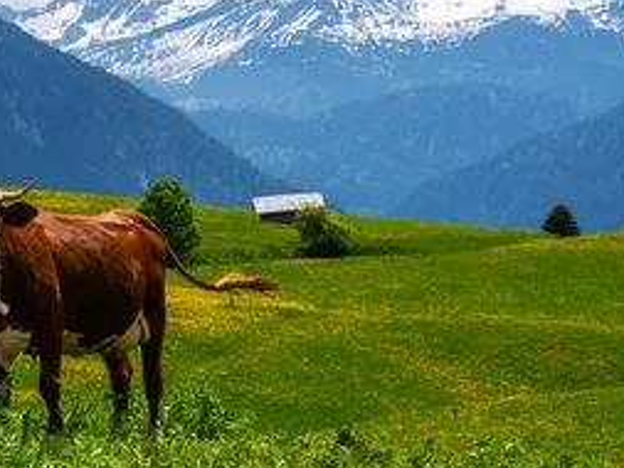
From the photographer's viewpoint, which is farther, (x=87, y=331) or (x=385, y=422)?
(x=385, y=422)

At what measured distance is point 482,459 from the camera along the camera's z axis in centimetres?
1321

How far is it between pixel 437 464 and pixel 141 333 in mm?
4562

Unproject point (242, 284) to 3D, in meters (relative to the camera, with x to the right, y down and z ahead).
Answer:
(-1.13, 0.82, 16.69)

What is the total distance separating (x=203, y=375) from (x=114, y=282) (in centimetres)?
3005

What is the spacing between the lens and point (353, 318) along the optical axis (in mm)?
58426

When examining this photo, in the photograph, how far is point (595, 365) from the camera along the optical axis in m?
51.4

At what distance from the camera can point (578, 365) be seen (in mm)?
51336

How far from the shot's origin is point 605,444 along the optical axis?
36.2 meters

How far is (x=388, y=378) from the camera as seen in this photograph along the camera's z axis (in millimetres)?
46698

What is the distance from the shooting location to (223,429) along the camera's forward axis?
14377mm

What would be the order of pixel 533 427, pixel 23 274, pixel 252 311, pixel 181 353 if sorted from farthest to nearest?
pixel 252 311 → pixel 181 353 → pixel 533 427 → pixel 23 274

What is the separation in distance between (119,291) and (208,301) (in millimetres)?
48438

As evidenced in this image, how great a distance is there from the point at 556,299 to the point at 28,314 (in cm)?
5888

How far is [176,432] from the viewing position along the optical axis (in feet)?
43.8

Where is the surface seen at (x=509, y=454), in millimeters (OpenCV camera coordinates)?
(2644, 2964, 14214)

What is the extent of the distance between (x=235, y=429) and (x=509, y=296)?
55897 millimetres

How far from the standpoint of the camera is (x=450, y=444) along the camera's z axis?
110 feet

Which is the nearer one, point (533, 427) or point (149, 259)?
point (149, 259)

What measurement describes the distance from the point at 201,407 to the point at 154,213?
190ft

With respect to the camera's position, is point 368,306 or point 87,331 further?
point 368,306

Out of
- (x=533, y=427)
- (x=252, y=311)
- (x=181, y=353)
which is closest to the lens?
(x=533, y=427)

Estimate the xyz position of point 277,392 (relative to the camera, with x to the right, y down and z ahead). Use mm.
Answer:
(-1460, 6578, 43001)
